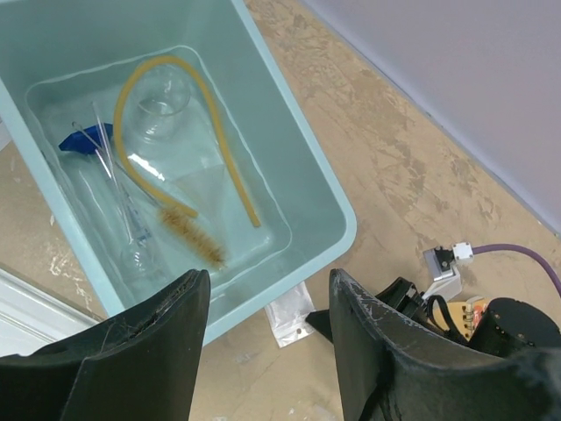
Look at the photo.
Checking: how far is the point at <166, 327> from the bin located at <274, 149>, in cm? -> 31.0
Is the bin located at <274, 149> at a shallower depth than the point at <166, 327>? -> Nope.
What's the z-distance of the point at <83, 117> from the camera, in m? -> 0.401
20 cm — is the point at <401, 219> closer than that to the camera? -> Nope.
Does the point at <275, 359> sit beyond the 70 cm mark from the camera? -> Nope.
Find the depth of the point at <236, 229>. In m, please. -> 0.443
